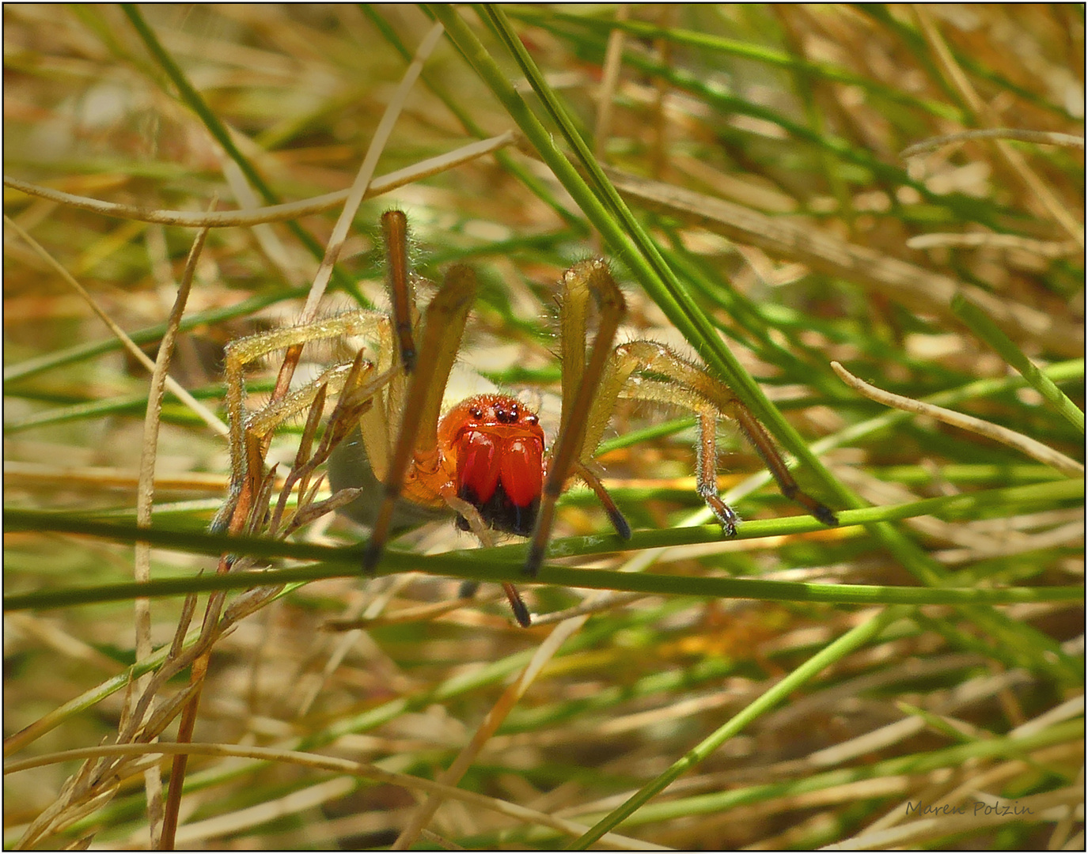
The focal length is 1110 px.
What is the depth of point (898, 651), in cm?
6.2
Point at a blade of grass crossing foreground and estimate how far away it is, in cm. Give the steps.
Pixel: (748, 717)
Opposite edges: (574, 848), (904, 606)
Size in pixels = sqrt((904 - 574)^2 + (848 - 606)^2) = 409 px
True size: about 1.6 cm
Distance from the camera = focal length * true size / size in pixels = 1110 * 1.6 / 409 = 4.3 cm
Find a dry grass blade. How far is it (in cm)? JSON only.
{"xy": [966, 423], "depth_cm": 4.0}
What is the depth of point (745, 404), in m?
0.043
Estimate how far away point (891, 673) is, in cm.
6.1
